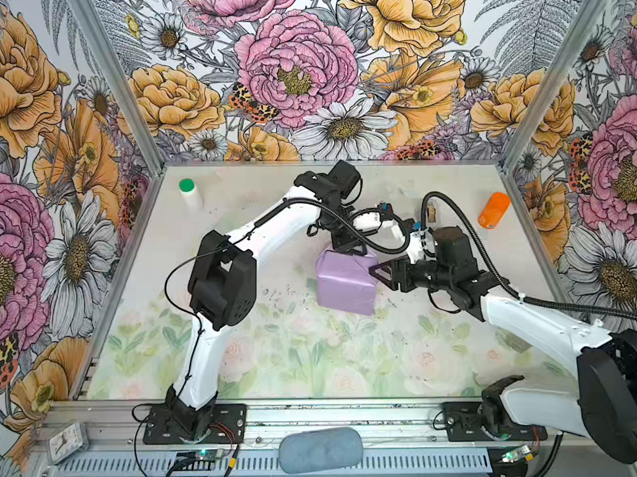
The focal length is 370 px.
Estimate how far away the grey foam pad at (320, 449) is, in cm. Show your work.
Physical span ≈ 16.3 cm
Endpoints: (278, 455), (362, 443)
Span in pixels = sqrt((362 - 278)^2 + (455 - 443)^2) = 85 px
Depth = focal length * physical span / span in pixels = 370 * 16.3 / 85 = 71.0 cm
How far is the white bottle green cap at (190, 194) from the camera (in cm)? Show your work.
Physical span ≈ 11.2 cm
Endpoints: (184, 176), (196, 212)
Span in pixels = sqrt((196 - 184)^2 + (212 - 176)^2) = 38 px
Depth = focal length * physical span / span in pixels = 370 * 11.2 / 38 = 109.1 cm
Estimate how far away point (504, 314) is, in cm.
58.3
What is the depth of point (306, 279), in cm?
96.4
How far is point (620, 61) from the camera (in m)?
0.83
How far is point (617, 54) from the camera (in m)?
0.84
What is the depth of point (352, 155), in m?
1.27
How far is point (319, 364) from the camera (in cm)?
83.4
